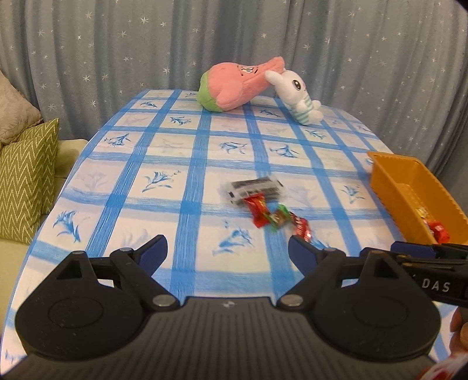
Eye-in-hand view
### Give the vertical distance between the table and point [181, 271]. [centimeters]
0.0 centimeters.

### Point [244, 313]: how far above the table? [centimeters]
16.5 centimeters.

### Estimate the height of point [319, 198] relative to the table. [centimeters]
0.0 centimeters.

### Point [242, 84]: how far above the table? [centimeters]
8.4 centimeters.

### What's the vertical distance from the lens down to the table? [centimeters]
22.8 centimeters.

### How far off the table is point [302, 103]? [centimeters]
6.6 centimeters.

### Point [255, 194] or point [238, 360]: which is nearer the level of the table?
Point [255, 194].

